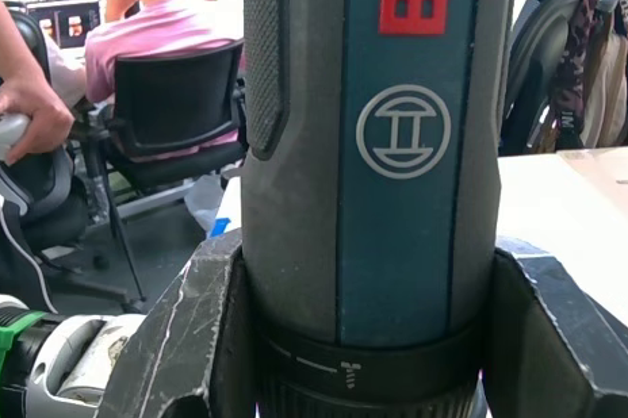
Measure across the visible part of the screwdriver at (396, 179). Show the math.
Physical size ≈ 3.4 cm
Endpoints: (242, 179), (498, 180)
Size in pixels = √((498 − 242)² + (180 − 179)²) = 256 px
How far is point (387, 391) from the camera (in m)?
0.07
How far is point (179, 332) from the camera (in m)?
0.06
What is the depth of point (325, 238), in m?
0.07
